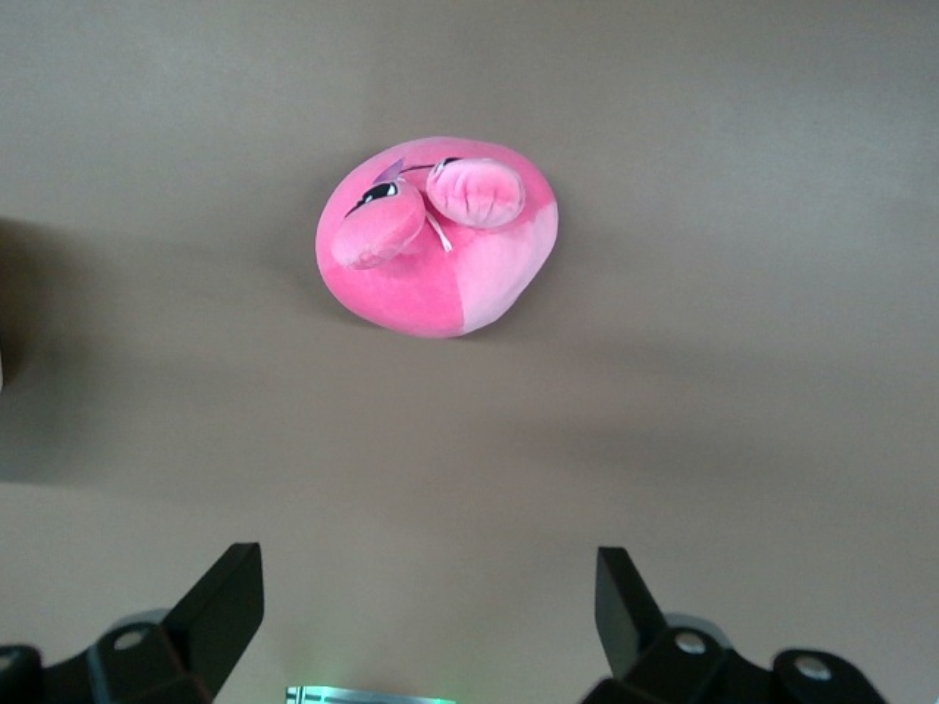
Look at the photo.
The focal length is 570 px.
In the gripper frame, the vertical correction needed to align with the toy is 113 millimeters up.
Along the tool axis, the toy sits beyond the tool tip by 196 millimeters.
